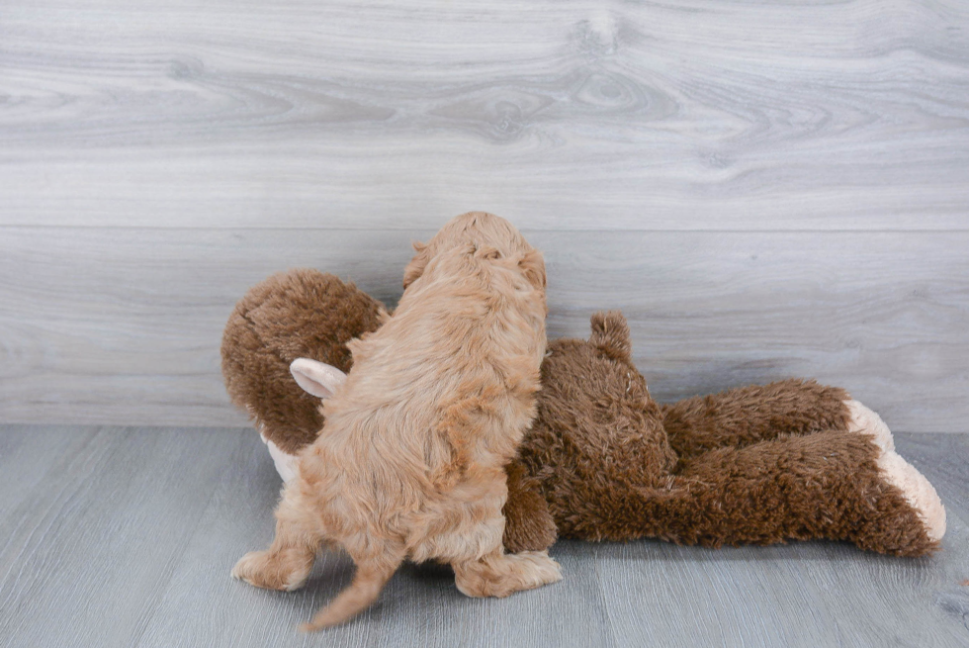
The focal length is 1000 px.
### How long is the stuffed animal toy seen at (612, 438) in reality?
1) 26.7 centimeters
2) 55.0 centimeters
2

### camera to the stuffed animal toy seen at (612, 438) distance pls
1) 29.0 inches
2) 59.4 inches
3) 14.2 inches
1

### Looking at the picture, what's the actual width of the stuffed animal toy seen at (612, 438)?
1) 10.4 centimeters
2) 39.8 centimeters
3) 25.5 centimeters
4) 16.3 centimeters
4

